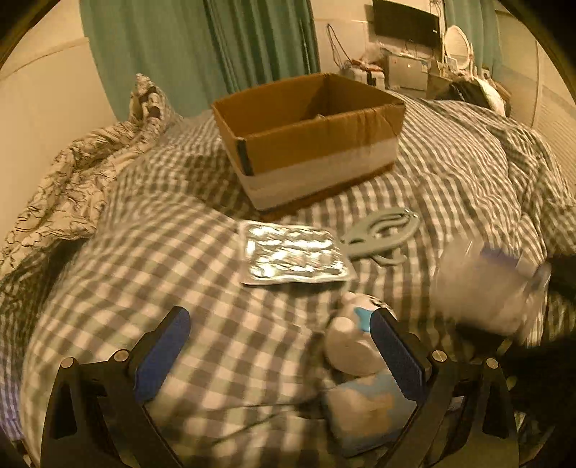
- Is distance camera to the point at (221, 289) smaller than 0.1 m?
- Nope
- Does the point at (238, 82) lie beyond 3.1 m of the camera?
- Nope
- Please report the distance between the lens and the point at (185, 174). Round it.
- 0.31 m
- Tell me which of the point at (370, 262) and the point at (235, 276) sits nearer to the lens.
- The point at (235, 276)
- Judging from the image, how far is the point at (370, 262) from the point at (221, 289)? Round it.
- 0.14 m
